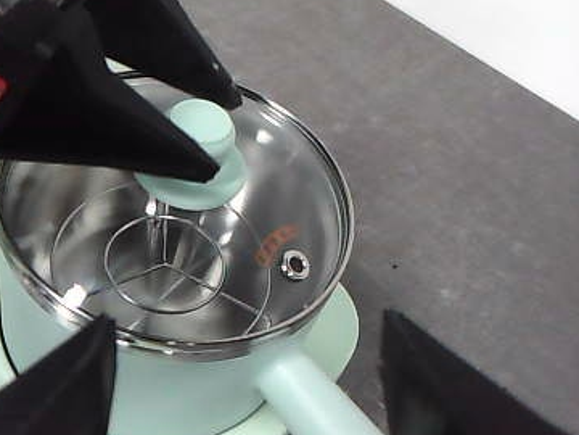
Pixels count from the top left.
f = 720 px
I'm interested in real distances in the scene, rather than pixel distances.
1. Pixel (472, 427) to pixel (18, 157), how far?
The 3D distance between pixel (472, 427) and pixel (18, 157) comes to 21.4 cm.
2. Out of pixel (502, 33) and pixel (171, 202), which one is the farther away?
Comparing how far pixel (502, 33) and pixel (171, 202) are from the camera, the farther is pixel (502, 33).
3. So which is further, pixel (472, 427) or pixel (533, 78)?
Given pixel (472, 427) and pixel (533, 78), the farther one from the lens is pixel (533, 78).
